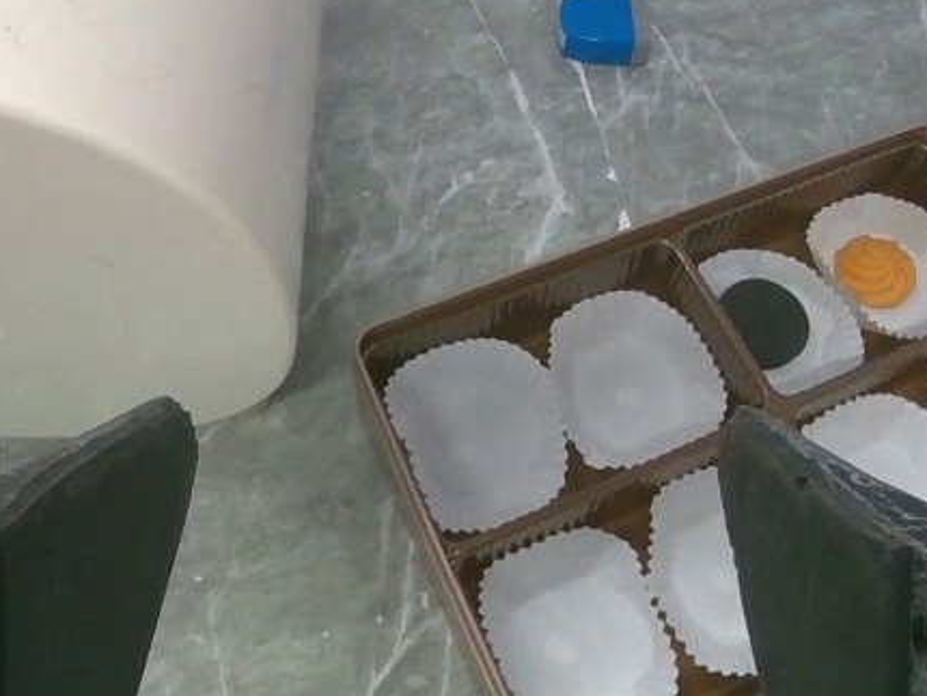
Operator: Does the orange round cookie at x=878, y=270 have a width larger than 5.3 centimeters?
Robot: no
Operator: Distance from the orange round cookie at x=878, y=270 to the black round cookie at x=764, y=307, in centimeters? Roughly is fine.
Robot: Looks like 7 centimeters.
